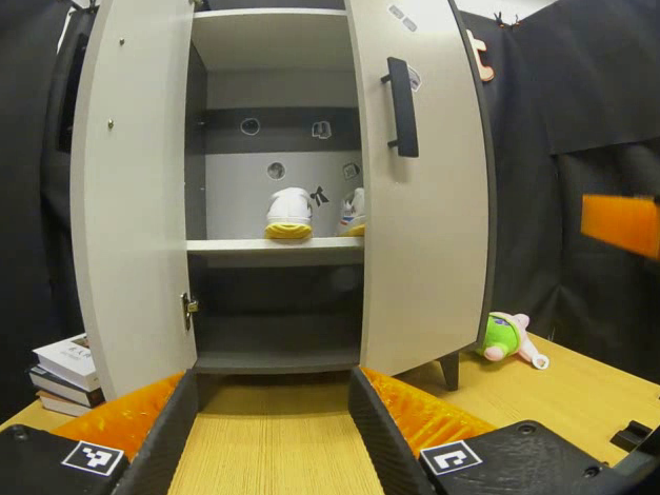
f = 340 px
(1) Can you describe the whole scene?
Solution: A pale cabinet with its doors open stands on a wood-grain surface, with white and yellow shoes on a shelf inside. A stack of books is on the left, and a green and pink plush toy lies on the right. Dark cloth hangs behind everything, and two gripper fingers with orange parts reach in from the bottom.
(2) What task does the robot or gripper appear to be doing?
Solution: Probably putting away or taking out shoes
(3) How far does the camera sit from the green plush toy at (504, 336)? Answer in centimetres.
Solution: Measured from the camera, the green plush toy at (504, 336) is 62.0 centimetres away.
(4) So how far away from us is the black handle at (401, 107) in this picture? Answer in centimetres.
Solution: The black handle at (401, 107) lies at roughly 34.9 centimetres from the camera.
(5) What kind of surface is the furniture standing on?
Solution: It stands on a light yellowish surface with a wood-grain look.
(6) Given the surface at (130, 357) and the surface at (259, 58), return the one closer to the camera.
Solution: Between the surface at (130, 357) and the surface at (259, 58), the one more in the foreground is the surface at (130, 357).
